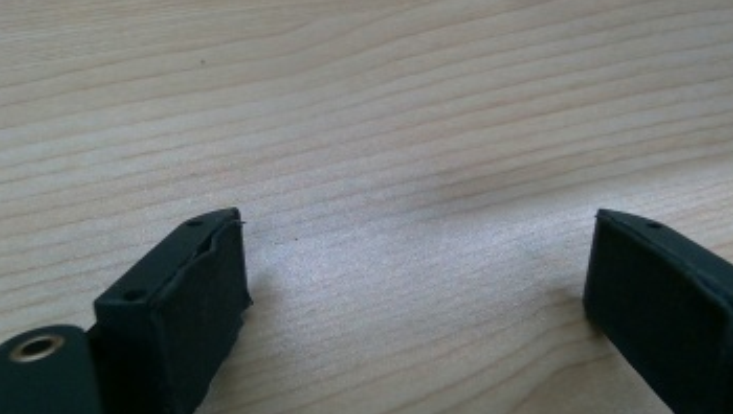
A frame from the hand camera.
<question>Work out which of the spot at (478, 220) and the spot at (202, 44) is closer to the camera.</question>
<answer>The spot at (478, 220)</answer>
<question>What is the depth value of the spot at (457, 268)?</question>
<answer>Roughly 10.7 centimeters</answer>
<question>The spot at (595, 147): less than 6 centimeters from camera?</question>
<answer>Nope</answer>
